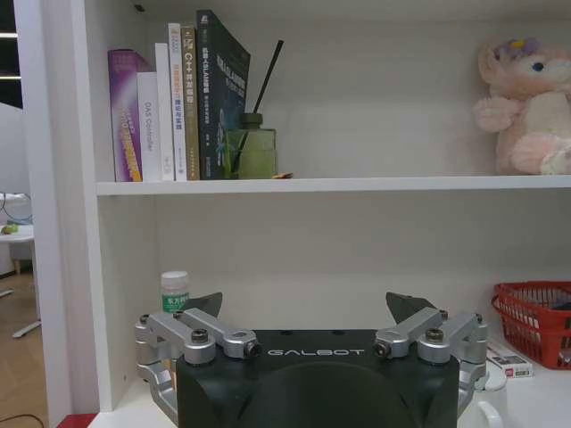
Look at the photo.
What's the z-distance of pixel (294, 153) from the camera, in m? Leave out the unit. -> 0.725
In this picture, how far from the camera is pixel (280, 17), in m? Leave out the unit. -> 0.677
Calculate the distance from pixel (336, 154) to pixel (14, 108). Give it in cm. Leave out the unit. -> 450.1
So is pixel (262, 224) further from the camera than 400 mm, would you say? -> yes
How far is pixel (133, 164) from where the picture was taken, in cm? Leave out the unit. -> 54.4
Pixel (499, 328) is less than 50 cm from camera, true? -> no
